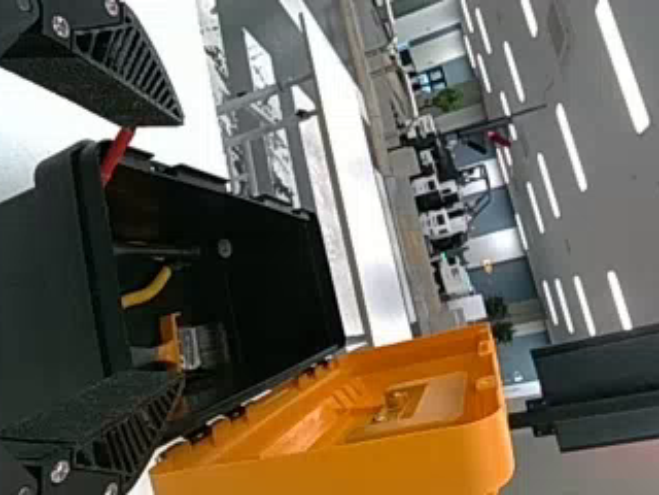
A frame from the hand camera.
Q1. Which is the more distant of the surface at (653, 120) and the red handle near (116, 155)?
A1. the surface at (653, 120)

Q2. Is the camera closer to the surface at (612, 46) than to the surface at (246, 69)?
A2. no

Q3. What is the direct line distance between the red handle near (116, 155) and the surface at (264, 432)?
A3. 0.8 ft

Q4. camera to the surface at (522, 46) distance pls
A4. 23.8 ft

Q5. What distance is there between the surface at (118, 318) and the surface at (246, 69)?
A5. 9.1 ft

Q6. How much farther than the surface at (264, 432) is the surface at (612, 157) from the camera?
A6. 14.1 ft

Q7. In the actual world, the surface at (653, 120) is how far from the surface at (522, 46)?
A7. 14.3 ft

